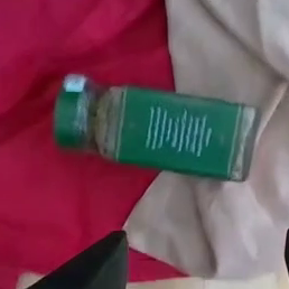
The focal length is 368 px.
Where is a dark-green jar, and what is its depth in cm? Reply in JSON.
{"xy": [157, 128], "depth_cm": 19.4}
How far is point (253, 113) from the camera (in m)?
0.195
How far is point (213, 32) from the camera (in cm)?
21.0
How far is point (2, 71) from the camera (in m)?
0.213
